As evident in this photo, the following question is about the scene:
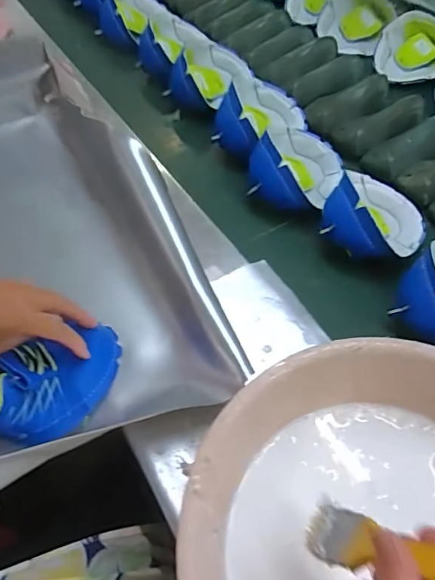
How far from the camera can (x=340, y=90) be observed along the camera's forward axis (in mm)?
882

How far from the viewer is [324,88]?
0.89 meters

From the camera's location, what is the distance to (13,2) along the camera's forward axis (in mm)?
1186

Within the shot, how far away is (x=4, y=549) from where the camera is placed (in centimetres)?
44.7

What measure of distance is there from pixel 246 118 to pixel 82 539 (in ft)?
2.05

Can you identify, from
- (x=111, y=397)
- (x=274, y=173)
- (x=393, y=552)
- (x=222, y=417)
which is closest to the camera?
(x=393, y=552)

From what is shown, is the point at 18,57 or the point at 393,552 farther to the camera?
the point at 18,57

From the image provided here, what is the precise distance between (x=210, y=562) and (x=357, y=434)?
181 mm

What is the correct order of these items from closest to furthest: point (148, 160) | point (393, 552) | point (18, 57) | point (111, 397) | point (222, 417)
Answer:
1. point (393, 552)
2. point (222, 417)
3. point (111, 397)
4. point (148, 160)
5. point (18, 57)

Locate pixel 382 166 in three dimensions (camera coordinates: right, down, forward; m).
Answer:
(0.271, -0.201, 0.756)

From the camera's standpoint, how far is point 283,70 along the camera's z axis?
93.6 cm

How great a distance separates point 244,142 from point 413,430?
1.730 feet

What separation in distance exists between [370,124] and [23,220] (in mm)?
582

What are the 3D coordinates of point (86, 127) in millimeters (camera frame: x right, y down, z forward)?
(-178, -222, 667)

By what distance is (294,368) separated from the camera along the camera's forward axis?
1.276 ft

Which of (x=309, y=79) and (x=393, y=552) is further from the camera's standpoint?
(x=309, y=79)

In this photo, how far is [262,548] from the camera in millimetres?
390

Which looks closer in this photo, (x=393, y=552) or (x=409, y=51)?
(x=393, y=552)

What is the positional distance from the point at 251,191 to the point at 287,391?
1.265ft

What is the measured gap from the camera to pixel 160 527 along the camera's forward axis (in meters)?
0.49

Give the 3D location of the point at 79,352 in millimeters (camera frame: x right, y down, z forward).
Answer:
(-142, 65, 489)

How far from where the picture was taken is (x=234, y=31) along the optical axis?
3.400 ft

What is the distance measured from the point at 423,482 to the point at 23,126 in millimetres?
784
